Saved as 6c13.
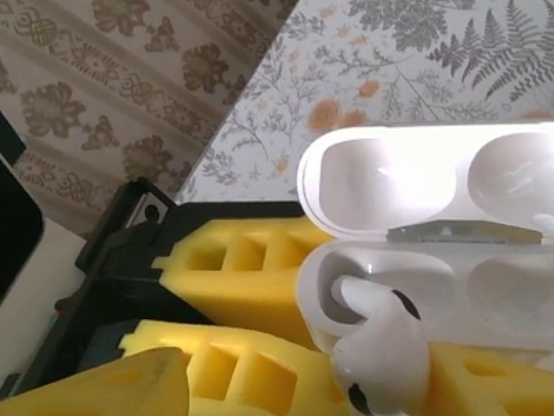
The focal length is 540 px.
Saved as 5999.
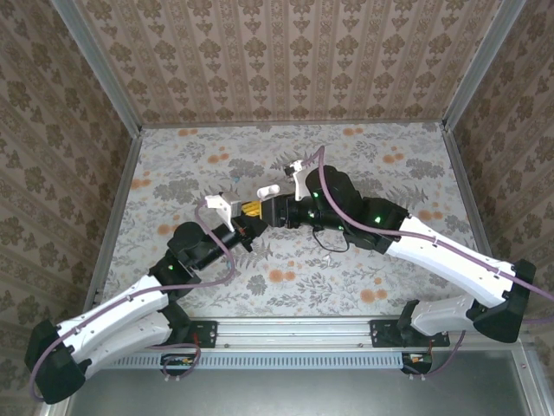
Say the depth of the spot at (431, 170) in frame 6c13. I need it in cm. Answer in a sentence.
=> The spot at (431, 170) in frame 6c13 lies at roughly 9.7 centimetres from the camera.
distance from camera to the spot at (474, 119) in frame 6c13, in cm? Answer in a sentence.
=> The spot at (474, 119) in frame 6c13 lies at roughly 44.6 centimetres from the camera.
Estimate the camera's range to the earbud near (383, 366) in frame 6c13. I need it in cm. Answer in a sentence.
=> The earbud near (383, 366) in frame 6c13 sits 8.1 centimetres from the camera.
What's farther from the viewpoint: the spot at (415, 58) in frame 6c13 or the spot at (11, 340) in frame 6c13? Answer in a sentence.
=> Out of the spot at (415, 58) in frame 6c13 and the spot at (11, 340) in frame 6c13, the one further from the camera is the spot at (415, 58) in frame 6c13.
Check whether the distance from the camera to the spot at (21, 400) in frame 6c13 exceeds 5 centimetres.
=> Yep.
